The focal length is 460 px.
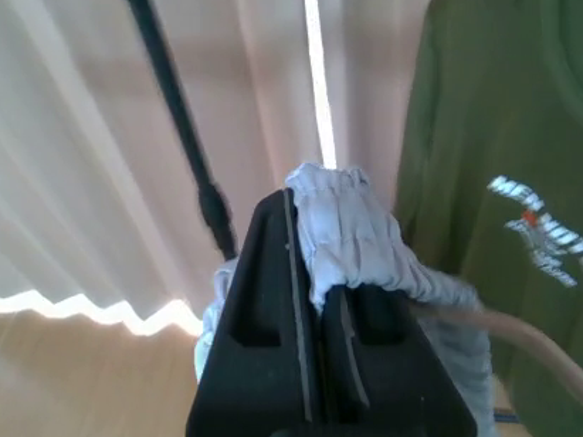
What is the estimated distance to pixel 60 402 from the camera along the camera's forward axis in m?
1.177

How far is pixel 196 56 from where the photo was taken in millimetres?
603

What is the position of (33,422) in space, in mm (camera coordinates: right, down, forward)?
(-673, 530, 1153)

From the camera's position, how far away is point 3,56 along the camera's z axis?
0.637 m

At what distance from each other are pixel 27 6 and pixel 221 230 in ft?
1.271

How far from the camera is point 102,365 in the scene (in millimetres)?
1227

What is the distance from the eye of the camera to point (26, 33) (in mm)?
605

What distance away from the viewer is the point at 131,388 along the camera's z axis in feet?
3.850

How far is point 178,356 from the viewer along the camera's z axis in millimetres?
1212

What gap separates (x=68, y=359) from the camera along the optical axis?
1.256 metres

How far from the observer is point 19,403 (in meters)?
1.191

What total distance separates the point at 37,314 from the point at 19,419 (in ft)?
1.045

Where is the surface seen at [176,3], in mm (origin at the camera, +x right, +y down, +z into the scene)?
(-139, -259, 552)

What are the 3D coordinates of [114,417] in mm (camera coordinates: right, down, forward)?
(-448, 502, 1130)
